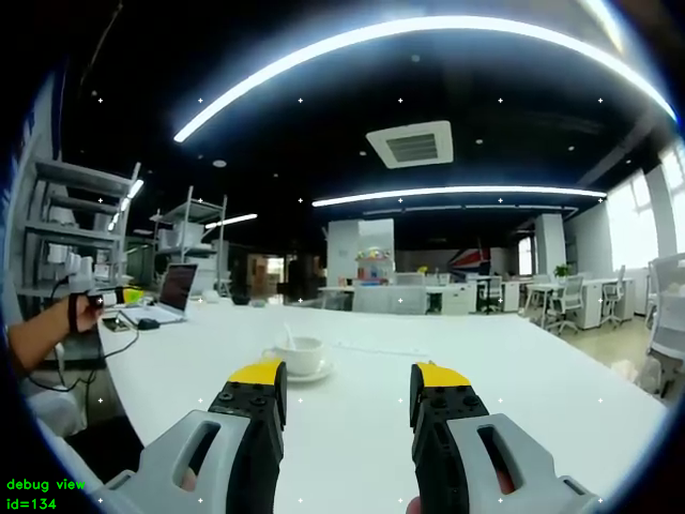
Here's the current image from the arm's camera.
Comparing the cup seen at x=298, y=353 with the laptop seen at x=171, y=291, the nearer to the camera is the cup.
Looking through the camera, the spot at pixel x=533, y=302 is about 3.19 metres away.
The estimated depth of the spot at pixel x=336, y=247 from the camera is 5.93 metres.
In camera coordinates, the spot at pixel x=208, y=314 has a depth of 0.96 metres.
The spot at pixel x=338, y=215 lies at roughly 5.68 metres from the camera.
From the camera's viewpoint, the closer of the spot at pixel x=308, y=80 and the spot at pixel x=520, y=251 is the spot at pixel x=308, y=80.
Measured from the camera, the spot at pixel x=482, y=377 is 0.36 metres away.
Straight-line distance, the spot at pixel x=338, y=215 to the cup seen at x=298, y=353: 5.44 metres.
